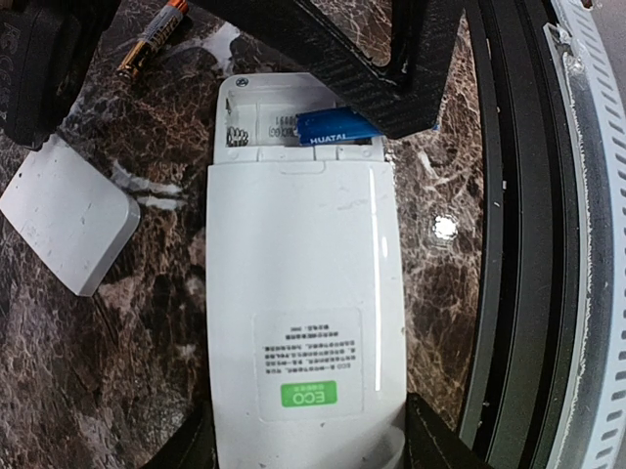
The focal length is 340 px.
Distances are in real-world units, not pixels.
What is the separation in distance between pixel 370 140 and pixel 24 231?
4.73 inches

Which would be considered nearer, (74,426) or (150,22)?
(74,426)

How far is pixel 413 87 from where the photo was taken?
74 mm

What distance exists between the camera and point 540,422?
0.342ft

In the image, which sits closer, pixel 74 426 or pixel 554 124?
pixel 74 426

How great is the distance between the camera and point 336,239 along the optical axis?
90 millimetres

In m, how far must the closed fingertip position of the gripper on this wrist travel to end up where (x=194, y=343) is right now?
0.043

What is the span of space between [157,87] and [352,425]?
13.3 cm

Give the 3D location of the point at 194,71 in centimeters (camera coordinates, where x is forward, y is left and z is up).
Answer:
(11.4, 4.3, 6.3)

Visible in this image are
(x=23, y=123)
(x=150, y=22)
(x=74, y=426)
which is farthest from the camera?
(x=150, y=22)

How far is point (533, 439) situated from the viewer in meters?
0.103

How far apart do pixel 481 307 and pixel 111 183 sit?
0.443ft

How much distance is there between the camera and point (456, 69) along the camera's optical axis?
0.127 m

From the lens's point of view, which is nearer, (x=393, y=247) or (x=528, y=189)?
(x=393, y=247)

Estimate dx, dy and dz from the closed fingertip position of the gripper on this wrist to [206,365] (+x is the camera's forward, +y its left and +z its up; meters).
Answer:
(0.006, 0.034, 0.013)

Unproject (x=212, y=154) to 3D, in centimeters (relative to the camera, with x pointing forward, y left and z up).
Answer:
(10.9, 3.1, 2.8)

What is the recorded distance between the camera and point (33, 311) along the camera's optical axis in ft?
0.308

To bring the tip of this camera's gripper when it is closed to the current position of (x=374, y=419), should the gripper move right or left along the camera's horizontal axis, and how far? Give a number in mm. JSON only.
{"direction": "right", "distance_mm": 17}

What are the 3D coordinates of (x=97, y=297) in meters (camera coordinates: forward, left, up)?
(0.098, 0.070, -0.021)

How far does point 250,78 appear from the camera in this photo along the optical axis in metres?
0.101

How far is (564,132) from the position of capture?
0.422 feet

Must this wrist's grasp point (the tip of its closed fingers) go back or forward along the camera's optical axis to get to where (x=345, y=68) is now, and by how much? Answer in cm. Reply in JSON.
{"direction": "back", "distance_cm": 2.3}

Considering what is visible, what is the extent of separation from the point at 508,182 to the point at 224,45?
5.06 inches

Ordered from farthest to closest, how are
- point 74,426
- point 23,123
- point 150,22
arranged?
point 150,22, point 74,426, point 23,123

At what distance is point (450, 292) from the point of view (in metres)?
0.110

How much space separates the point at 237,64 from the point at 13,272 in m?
0.120

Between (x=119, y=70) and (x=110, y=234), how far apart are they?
0.063m
